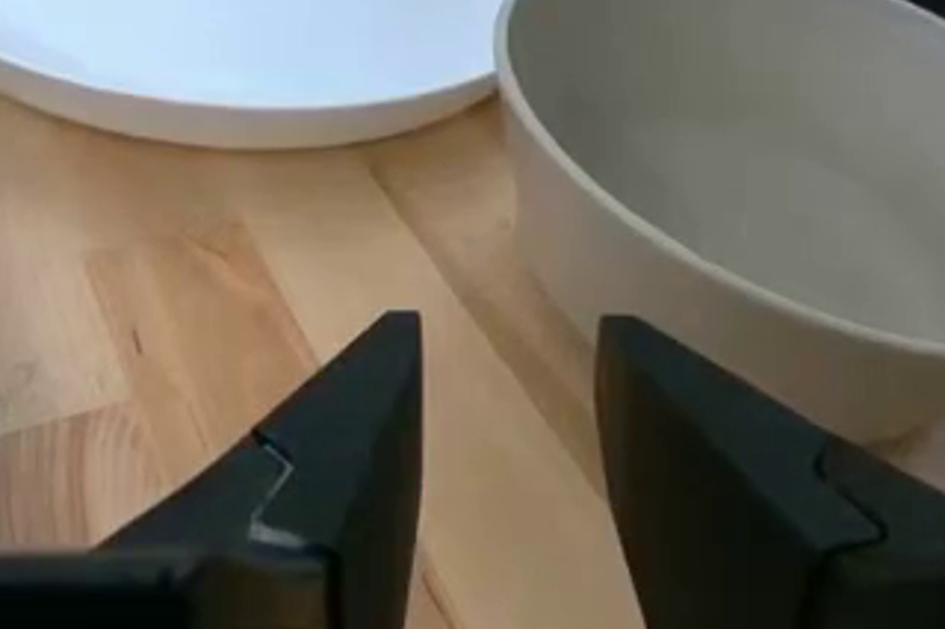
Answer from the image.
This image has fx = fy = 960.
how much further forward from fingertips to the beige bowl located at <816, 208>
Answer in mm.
Around 192 millimeters.

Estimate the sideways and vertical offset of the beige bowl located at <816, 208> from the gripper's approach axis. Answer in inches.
Right 4.6 inches / down 2.2 inches.

